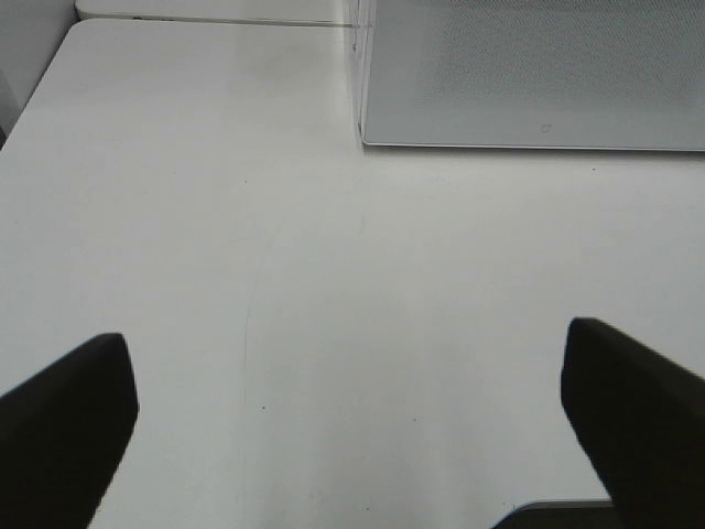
the white table near (221,219)-the surface at (337,398) closer to camera: the surface at (337,398)
sensor-to-surface at (327,191) distance: 19.9 in
camera depth of the surface at (335,222): 18.9 in
estimated depth of the surface at (637,254): 18.6 in
farther item, the surface at (517,387) vs the surface at (578,84): the surface at (578,84)
